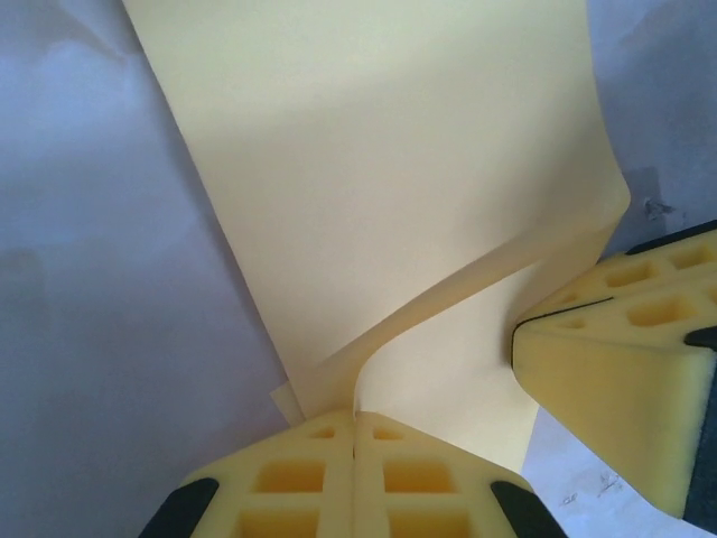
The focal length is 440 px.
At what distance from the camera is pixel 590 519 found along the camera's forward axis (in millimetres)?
130

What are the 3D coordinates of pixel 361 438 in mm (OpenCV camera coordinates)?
(2, 29, 77)

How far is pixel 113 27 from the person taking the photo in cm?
6.8

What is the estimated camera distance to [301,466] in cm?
7.1

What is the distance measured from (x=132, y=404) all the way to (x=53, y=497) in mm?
20

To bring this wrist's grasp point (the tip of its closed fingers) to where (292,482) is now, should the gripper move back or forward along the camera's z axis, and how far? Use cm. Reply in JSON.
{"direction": "back", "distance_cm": 2.1}

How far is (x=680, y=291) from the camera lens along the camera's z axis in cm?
8.3

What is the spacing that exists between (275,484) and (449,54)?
3.49 inches

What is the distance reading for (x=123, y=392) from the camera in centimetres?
7.7

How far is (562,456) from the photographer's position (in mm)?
121

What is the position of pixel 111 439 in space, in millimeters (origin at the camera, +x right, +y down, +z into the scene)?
(-42, 29, 77)

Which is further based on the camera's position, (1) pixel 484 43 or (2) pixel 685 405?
(1) pixel 484 43

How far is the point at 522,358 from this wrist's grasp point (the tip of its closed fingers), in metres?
0.042

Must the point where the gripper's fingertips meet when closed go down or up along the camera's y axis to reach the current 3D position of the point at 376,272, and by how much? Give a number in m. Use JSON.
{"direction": "up", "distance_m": 0.034}

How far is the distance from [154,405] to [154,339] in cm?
1.2

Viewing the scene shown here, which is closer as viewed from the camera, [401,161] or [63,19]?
[63,19]

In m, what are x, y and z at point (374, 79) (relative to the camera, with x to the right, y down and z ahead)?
(0.005, -0.038, 0.085)

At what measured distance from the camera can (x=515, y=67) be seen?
0.097 metres

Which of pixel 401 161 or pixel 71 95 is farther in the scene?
pixel 401 161

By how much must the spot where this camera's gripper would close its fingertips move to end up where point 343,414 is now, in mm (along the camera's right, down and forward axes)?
(-2, -6, -6)

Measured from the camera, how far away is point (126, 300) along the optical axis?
7.5 cm

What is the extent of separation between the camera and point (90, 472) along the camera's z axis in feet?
0.251

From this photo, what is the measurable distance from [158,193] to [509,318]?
8.0cm

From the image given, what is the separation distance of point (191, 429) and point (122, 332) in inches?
0.88
